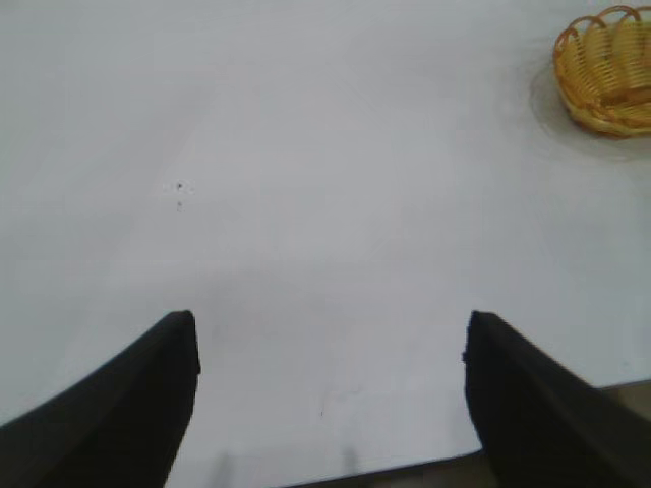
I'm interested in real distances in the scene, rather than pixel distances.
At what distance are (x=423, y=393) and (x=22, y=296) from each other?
291 mm

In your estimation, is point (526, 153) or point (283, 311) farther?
point (526, 153)

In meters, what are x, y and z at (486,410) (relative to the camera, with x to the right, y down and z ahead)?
(0.032, 0.037, 0.110)

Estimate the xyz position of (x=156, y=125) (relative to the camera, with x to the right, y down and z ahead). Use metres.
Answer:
(-0.151, -0.091, 0.454)

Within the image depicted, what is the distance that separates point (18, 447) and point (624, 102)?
0.48 meters

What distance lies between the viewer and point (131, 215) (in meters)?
0.41

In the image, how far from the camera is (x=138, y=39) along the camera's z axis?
50.7 centimetres

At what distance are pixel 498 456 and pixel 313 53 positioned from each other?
0.44 metres

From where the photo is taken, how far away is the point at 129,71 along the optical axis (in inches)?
19.14

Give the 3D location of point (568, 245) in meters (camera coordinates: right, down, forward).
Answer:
(0.172, 0.011, 0.385)

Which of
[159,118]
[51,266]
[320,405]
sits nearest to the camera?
[320,405]

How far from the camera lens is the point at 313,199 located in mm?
411

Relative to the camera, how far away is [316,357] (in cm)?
35.2

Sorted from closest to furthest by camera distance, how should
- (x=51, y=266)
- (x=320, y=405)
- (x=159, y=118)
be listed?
1. (x=320, y=405)
2. (x=51, y=266)
3. (x=159, y=118)

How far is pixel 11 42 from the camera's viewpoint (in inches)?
20.10

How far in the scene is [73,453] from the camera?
0.225 feet

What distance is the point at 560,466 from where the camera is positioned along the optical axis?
0.257 feet

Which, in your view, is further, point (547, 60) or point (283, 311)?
point (547, 60)

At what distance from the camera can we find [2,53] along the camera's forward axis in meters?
0.50

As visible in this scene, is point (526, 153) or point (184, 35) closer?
point (526, 153)

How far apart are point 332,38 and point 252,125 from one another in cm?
12.4

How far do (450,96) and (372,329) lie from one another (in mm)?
223

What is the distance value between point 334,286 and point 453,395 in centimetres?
10.8
